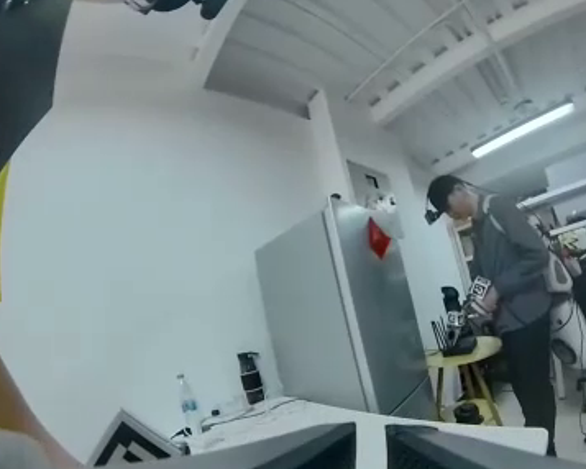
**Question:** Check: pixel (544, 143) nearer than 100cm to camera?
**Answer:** no

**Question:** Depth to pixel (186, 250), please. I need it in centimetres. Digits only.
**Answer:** 130.5

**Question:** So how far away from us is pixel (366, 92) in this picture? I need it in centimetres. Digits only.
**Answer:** 222.9

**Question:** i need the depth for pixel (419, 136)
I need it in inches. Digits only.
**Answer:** 111.2

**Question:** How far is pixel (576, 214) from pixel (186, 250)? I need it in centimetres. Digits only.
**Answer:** 484.4

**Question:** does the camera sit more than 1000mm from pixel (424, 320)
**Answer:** yes

